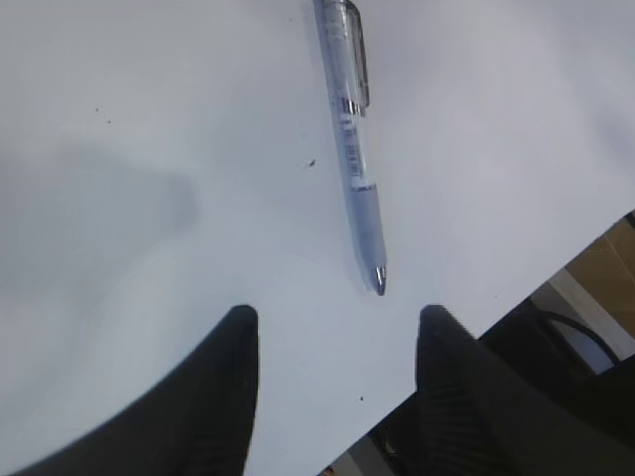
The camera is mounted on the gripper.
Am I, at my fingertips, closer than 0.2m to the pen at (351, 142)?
yes
